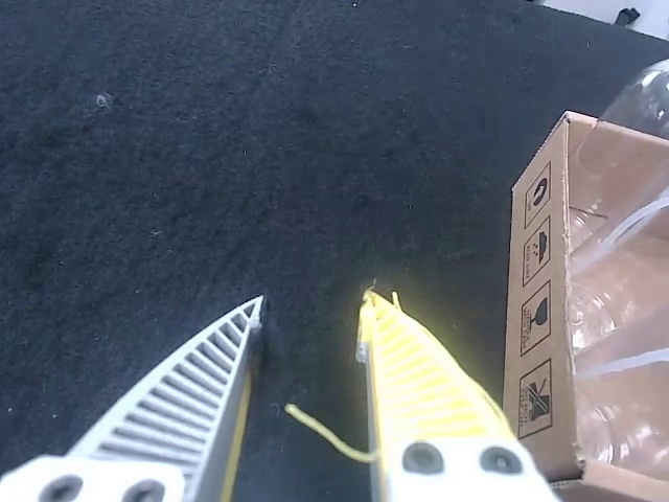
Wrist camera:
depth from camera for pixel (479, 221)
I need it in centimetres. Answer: around 21 centimetres
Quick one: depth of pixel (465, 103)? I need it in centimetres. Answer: around 26 centimetres
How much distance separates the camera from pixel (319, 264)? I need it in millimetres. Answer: around 191 millimetres
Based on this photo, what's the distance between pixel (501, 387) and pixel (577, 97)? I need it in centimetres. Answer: around 19 centimetres
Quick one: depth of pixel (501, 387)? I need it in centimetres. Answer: around 17 centimetres
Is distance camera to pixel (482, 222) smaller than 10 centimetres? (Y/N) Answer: N
